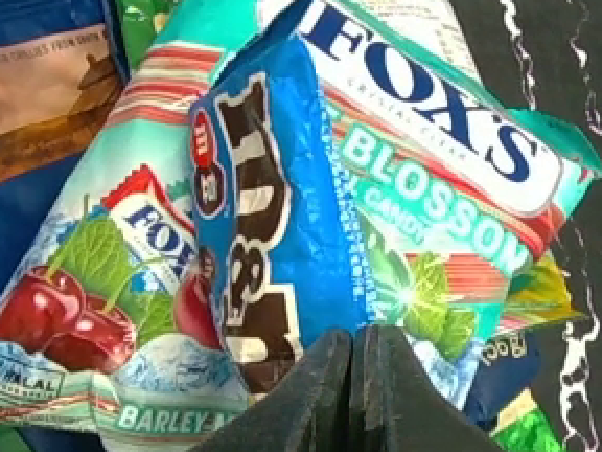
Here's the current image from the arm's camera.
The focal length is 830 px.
- Checking: how far is the surface at x=17, y=114 from my camera right now?
A: 171 cm B: 87 cm C: 22 cm D: 44 cm
- C
- Which sits closer to the camera, the surface at x=132, y=308 or the bag at x=1, y=55, in this frame?
A: the bag at x=1, y=55 B: the surface at x=132, y=308
- B
- Which is nearest the camera out of the surface at x=49, y=166 and the surface at x=320, y=266?
A: the surface at x=49, y=166 B: the surface at x=320, y=266
- B
- Camera distance of the surface at x=191, y=76?
A: 20 cm B: 12 cm C: 33 cm
- A
- Next: the surface at x=444, y=425 or the surface at x=268, y=128, which is closer to the camera?
A: the surface at x=268, y=128 B: the surface at x=444, y=425
- B
- How much distance lies between the surface at x=444, y=425 and the bag at x=1, y=55, point to point?
A: 18 cm B: 31 cm
- A
- If you measured straight from the surface at x=49, y=166 to the surface at x=320, y=266 with a ruler, what would you get?
A: 20 cm B: 10 cm
- B
